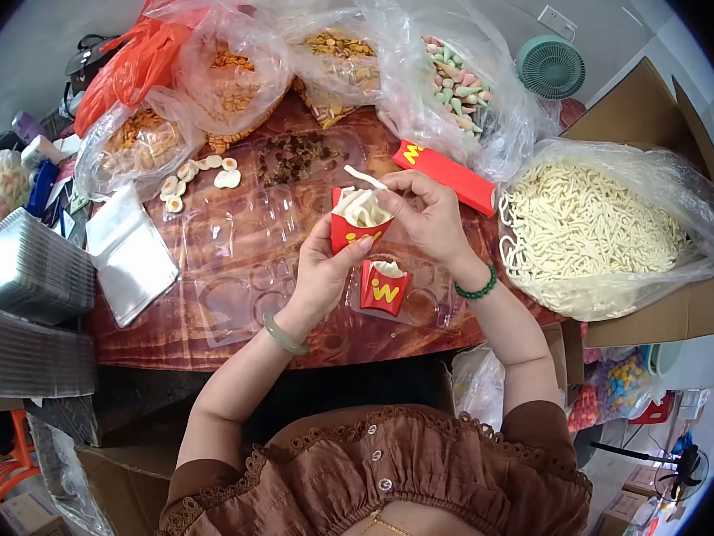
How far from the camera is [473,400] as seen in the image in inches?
26.10

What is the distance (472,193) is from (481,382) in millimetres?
531

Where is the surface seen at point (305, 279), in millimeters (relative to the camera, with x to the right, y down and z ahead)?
(-58, 13, 304)

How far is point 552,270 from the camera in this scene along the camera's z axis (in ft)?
1.545

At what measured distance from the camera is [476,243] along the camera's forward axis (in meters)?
0.502

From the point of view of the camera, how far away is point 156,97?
1.068 feet

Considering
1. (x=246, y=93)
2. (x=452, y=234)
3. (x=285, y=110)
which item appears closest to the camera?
(x=452, y=234)

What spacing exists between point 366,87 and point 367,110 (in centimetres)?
7.6

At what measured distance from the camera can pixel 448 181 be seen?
0.487 metres

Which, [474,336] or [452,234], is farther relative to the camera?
[474,336]

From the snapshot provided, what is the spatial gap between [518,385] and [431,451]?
156 millimetres

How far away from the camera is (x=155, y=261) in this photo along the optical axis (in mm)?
390

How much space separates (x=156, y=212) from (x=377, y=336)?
1.551 ft

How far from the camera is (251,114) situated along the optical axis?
1.252 ft

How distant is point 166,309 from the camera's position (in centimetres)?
38.5

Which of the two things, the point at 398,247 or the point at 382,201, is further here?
the point at 398,247

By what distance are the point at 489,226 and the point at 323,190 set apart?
33.9 cm

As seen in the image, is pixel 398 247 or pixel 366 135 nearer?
pixel 398 247

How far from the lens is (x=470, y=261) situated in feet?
0.951

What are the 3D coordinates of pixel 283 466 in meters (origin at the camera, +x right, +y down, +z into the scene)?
(-0.067, 0.186, 0.200)

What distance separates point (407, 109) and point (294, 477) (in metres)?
0.553

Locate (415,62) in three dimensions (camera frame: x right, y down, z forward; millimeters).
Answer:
(109, -365, 379)

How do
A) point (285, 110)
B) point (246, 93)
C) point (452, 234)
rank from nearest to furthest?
point (452, 234) < point (246, 93) < point (285, 110)
